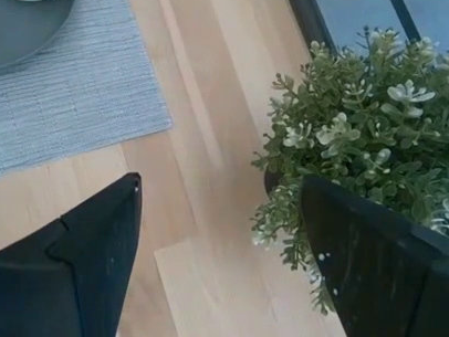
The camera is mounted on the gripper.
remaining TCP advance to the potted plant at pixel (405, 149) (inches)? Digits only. 3.4
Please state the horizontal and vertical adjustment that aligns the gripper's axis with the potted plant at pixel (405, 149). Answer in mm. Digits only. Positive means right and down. [112, 21]
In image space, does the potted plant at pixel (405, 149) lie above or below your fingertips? above
